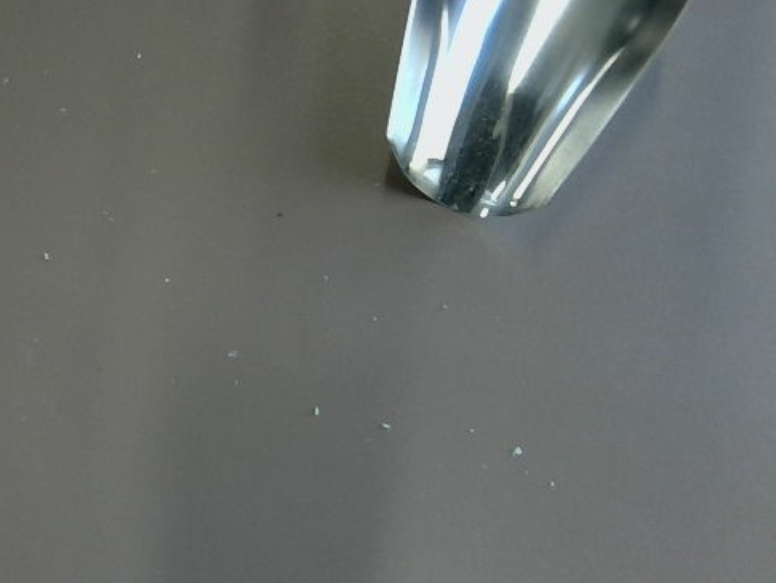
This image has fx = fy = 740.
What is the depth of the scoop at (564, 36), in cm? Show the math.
Physical size ≈ 9.0 cm
Edges: (411, 2), (652, 57)
Size in the image = sqrt((652 - 411)^2 + (57 - 2)^2) = 247 px
Depth = focal length * physical size / size in the image = 740 * 9.0 / 247 = 27.0 cm
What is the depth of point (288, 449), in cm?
30.5
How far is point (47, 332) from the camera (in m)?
0.33
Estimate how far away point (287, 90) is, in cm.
31.8
